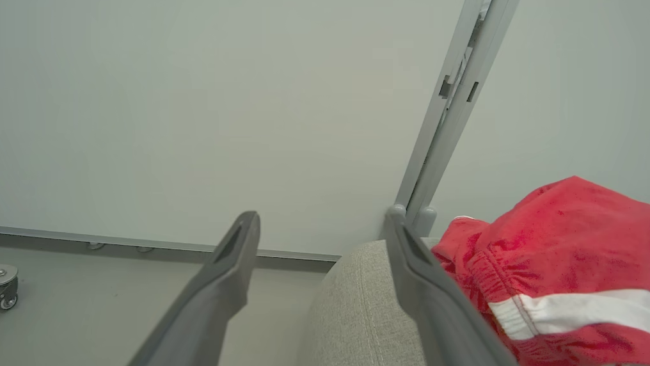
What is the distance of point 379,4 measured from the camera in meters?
0.491

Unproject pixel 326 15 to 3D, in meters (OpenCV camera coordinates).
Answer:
(0.002, -0.258, 0.490)

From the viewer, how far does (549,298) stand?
0.548ft

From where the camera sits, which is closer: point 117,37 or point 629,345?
point 629,345

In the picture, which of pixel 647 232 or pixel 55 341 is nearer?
pixel 647 232

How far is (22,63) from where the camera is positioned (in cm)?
46.9

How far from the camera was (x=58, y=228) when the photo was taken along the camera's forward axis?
62.8cm

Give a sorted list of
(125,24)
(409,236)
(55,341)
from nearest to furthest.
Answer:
(409,236), (125,24), (55,341)

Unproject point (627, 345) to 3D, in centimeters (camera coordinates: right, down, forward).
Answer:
(13.7, 7.3, 13.8)

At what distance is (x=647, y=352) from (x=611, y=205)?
0.352ft

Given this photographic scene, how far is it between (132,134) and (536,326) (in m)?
0.619

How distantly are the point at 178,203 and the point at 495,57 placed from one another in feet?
2.131

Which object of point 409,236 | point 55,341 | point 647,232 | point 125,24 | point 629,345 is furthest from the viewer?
point 55,341

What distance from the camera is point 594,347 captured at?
0.145 m

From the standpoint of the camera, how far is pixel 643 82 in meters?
0.590

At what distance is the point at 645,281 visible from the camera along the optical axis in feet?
0.507

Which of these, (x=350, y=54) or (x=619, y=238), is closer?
(x=619, y=238)

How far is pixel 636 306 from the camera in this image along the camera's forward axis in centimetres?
14.9

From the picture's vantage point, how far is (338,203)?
2.184ft

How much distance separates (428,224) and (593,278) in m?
0.544

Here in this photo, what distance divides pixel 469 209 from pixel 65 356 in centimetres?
83.6

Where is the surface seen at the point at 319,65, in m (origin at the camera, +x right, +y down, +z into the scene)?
(-0.009, -0.194, 0.525)

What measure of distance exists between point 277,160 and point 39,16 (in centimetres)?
42.9
